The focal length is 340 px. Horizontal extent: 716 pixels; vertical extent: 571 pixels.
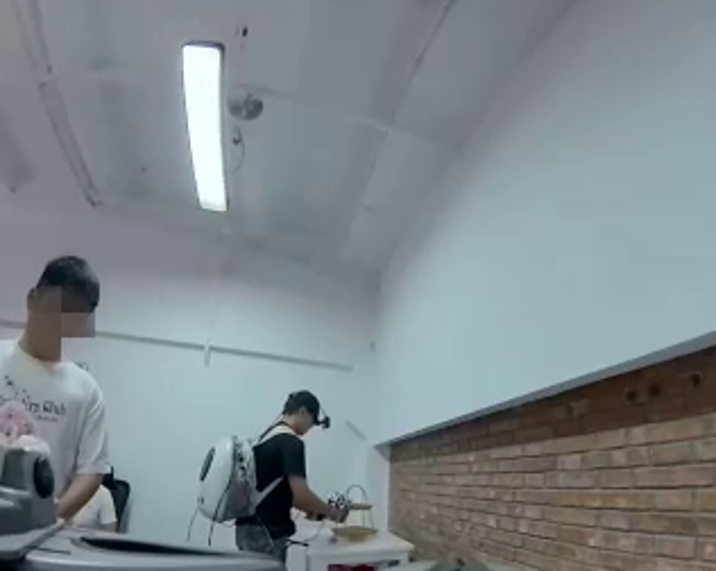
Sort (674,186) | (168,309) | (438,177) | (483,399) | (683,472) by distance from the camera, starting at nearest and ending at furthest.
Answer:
1. (683,472)
2. (674,186)
3. (483,399)
4. (438,177)
5. (168,309)

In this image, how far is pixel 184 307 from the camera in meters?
2.994

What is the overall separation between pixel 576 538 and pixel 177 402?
286.4 centimetres

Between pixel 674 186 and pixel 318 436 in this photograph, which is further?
pixel 318 436

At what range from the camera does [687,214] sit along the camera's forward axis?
1.787 ft

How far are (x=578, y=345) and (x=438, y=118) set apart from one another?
1673mm

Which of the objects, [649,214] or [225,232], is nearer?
[649,214]

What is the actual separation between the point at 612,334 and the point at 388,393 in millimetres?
1917

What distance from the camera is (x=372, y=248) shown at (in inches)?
124.77

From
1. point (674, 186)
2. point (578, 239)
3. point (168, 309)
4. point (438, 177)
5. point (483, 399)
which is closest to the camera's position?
point (674, 186)

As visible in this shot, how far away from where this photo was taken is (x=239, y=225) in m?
3.188

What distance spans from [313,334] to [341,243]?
829 mm

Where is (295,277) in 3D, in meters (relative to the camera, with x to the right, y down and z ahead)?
(-0.565, -0.078, 3.318)

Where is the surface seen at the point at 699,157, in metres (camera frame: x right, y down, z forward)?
(0.699, -0.357, 0.539)

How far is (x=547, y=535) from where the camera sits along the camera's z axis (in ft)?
2.559

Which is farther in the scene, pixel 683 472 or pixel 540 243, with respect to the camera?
pixel 540 243

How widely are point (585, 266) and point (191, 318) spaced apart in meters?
2.955

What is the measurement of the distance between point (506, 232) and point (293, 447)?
4.635ft

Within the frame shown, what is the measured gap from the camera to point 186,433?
8.277 ft

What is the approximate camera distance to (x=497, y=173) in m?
1.530

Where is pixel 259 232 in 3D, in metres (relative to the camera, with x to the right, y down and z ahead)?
(-0.862, -0.477, 3.225)

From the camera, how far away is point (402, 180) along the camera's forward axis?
2.475 metres

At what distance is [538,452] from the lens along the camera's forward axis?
972mm
